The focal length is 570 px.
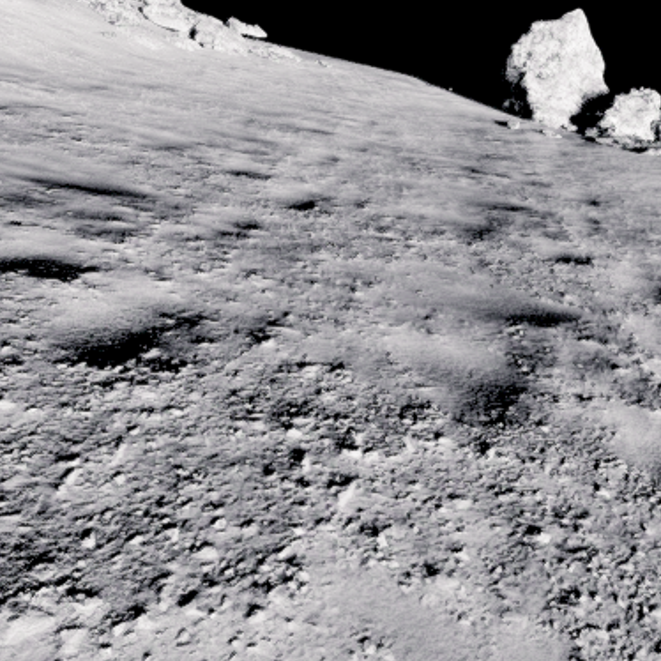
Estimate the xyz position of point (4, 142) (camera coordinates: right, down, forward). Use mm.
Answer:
(-3400, -1947, 5866)

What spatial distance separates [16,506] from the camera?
1886mm

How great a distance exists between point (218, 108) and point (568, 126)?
35.1 feet

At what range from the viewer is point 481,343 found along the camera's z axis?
4160mm

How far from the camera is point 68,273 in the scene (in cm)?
360

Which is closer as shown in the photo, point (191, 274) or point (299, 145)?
point (191, 274)

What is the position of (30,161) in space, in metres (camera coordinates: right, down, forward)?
(-2.92, -1.63, 5.49)

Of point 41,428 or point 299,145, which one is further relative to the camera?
point 299,145

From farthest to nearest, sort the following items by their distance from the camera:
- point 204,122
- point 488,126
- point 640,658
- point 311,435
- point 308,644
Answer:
point 488,126, point 204,122, point 311,435, point 640,658, point 308,644

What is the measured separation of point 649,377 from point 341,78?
14.7m

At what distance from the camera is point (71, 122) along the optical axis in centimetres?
734

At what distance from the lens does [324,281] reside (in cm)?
464

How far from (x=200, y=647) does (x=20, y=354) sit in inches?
69.6

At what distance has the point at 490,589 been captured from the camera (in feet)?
6.85

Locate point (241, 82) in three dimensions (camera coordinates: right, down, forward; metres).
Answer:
(-2.09, -5.71, 13.33)

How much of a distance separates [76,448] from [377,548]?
1.26 meters

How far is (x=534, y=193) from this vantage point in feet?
32.4

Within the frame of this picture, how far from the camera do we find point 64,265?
145 inches

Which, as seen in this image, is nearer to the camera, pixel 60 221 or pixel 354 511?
pixel 354 511

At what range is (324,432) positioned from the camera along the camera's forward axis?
2766mm

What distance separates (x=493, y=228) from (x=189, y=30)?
1272cm

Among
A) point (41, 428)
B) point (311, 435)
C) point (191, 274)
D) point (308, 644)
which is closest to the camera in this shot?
point (308, 644)

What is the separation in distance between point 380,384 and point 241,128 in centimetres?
746
